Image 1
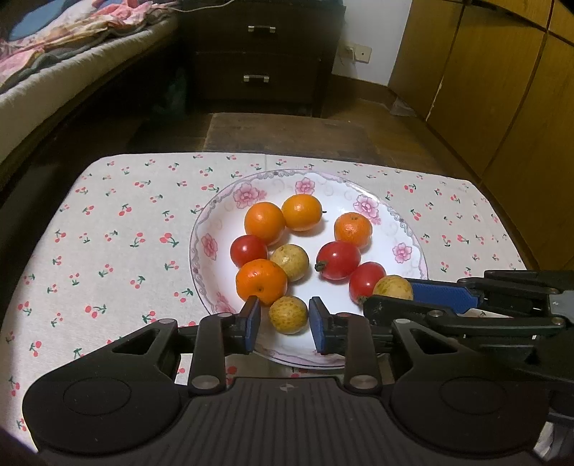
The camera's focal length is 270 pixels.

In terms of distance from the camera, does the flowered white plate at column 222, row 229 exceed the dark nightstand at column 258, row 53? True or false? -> false
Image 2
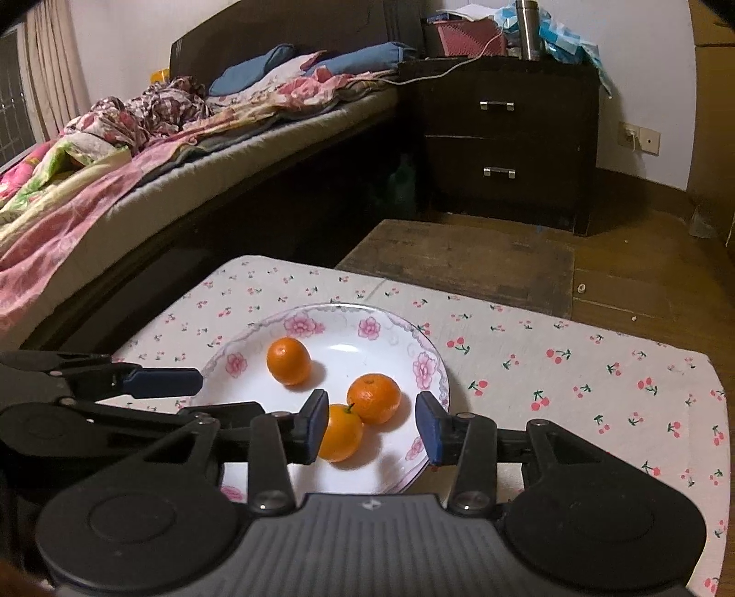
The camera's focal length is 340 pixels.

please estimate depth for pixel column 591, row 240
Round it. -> 83 cm
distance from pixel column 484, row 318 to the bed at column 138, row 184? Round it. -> 44 cm
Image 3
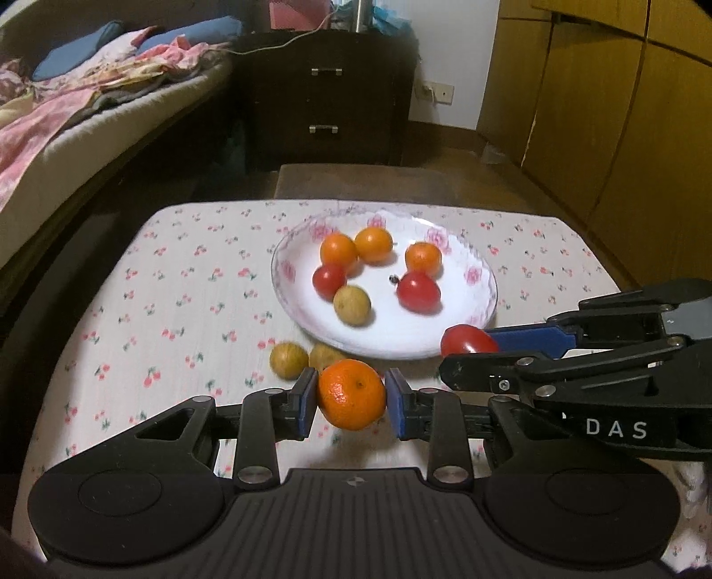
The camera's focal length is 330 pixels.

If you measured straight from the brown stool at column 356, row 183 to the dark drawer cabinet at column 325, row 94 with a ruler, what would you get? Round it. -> 63 cm
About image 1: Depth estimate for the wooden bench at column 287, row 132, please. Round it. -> 40 cm
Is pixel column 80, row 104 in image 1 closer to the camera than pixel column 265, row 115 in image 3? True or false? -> true
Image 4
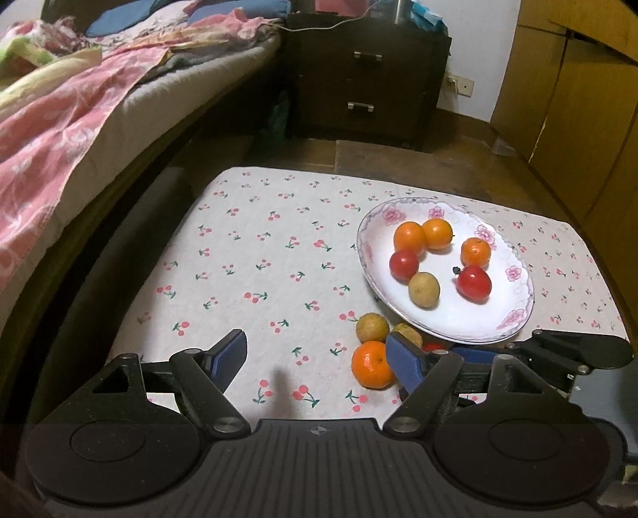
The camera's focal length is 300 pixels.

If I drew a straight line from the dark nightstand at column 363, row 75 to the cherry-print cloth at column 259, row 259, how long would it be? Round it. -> 89 cm
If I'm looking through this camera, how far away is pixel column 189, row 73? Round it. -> 30 cm
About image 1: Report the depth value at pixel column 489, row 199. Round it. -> 68 cm
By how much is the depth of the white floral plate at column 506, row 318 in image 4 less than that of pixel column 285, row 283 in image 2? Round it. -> 15 cm
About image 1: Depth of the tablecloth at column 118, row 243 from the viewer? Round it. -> 21 cm
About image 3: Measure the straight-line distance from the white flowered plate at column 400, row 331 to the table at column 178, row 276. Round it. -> 21 cm
